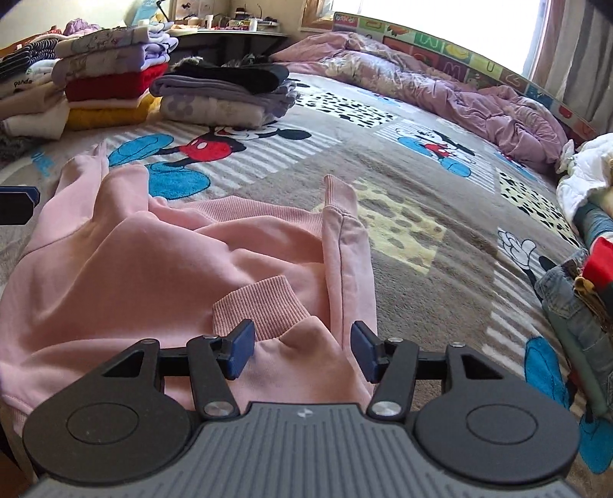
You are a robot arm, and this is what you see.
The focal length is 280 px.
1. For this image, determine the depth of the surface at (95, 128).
16.8 inches.
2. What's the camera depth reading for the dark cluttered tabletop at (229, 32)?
47.4 inches.
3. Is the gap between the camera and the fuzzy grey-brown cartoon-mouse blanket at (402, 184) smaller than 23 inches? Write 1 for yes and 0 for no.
1
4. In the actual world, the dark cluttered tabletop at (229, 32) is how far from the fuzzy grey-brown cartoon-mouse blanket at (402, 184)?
59.7 inches.
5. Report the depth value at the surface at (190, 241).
7.1 inches.
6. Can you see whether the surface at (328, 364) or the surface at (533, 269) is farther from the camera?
The surface at (533, 269).
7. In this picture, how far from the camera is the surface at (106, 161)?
11.6 inches.
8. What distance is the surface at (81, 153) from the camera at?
13.5 inches.
